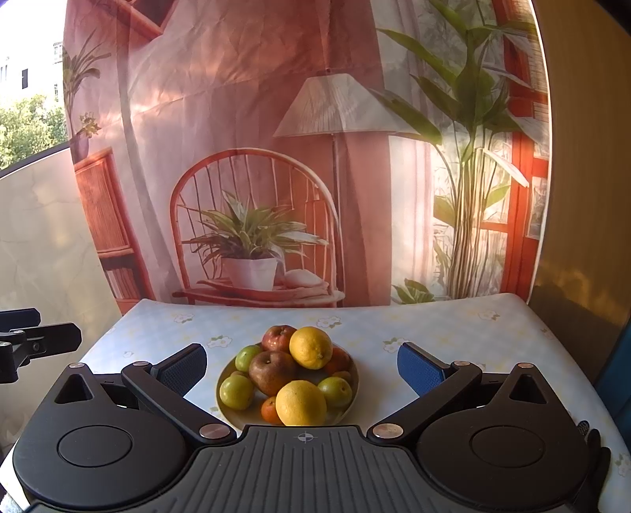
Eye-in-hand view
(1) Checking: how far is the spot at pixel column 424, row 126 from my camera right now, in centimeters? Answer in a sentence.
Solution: In this image, the depth of the spot at pixel column 424, row 126 is roughly 49.0 centimeters.
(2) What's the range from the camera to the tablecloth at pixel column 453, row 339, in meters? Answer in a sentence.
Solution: The tablecloth at pixel column 453, row 339 is at a depth of 0.438 meters.
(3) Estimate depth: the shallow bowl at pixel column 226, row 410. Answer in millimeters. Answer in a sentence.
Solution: Measured from the camera, the shallow bowl at pixel column 226, row 410 is 342 millimeters away.
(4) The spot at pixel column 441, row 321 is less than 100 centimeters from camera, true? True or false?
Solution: true
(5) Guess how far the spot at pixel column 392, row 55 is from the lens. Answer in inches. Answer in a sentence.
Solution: The spot at pixel column 392, row 55 lies at roughly 16.7 inches from the camera.
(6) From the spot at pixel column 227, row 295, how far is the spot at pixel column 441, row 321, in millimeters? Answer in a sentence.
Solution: A straight line from the spot at pixel column 227, row 295 to the spot at pixel column 441, row 321 would be 515 millimeters long.
